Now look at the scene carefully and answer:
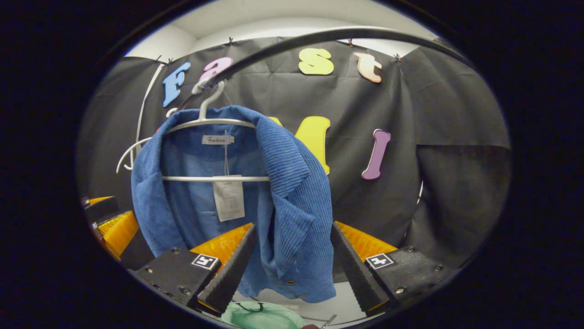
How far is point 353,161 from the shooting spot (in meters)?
0.646

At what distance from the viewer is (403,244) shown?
619mm

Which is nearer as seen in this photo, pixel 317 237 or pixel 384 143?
pixel 317 237

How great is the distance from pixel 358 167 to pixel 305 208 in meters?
0.574

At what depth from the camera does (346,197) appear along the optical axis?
69.6 cm

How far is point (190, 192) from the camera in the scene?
0.199m

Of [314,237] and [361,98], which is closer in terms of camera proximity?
[314,237]

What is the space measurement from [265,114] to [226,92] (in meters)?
0.257

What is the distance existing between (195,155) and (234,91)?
565 mm

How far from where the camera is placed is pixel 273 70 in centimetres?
58.3

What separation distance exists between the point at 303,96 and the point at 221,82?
0.527 meters

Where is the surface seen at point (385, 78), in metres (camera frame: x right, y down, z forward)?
(0.596, -0.656, 0.626)

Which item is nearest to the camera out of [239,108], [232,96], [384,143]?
[239,108]

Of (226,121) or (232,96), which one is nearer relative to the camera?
(226,121)

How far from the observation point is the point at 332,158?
63.7 cm

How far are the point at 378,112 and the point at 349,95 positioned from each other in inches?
7.53

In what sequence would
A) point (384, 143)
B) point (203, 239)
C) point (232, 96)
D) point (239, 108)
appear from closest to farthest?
1. point (239, 108)
2. point (203, 239)
3. point (232, 96)
4. point (384, 143)

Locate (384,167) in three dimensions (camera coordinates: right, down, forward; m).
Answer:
(0.498, -0.002, 0.686)

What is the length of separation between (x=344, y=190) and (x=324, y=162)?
7.59 inches

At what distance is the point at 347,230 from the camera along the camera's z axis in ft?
0.415

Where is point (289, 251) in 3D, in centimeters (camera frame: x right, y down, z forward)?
(-0.4, 10.8, 14.4)

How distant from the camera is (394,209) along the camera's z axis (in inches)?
28.21

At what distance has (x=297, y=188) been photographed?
0.167 metres
